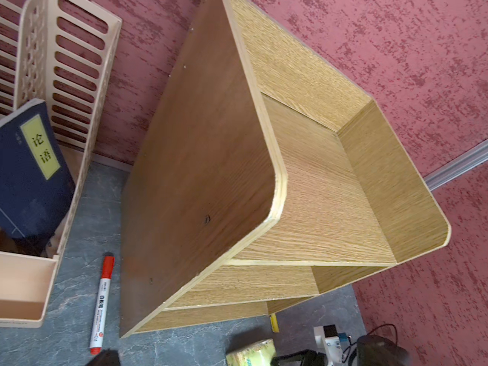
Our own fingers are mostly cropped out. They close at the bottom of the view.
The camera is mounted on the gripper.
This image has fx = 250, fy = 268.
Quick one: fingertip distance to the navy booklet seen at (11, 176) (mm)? Around 386 millimeters to the navy booklet seen at (11, 176).
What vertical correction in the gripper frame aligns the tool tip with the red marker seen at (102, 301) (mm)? The up/down offset of the red marker seen at (102, 301) from the tool axis, in gripper coordinates, is 212 millimeters down.
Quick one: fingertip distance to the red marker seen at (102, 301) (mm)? Around 396 millimeters to the red marker seen at (102, 301).
